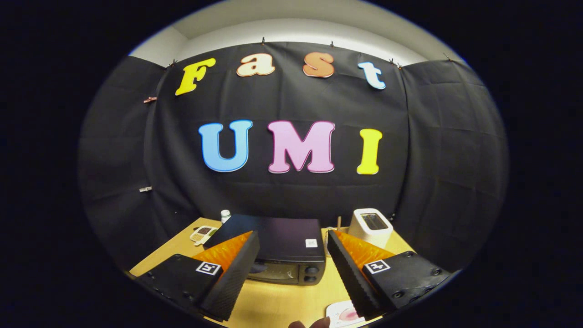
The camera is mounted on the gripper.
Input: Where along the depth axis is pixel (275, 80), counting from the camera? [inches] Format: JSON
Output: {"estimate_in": 27.5}
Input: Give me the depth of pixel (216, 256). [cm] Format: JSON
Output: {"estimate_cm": 8.2}
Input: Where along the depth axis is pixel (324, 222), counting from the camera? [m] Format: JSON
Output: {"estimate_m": 0.871}
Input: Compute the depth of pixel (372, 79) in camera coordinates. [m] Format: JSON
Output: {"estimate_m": 0.705}
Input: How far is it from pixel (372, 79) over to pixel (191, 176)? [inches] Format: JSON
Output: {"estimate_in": 53.2}
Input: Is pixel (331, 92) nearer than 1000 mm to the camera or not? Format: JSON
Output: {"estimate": true}
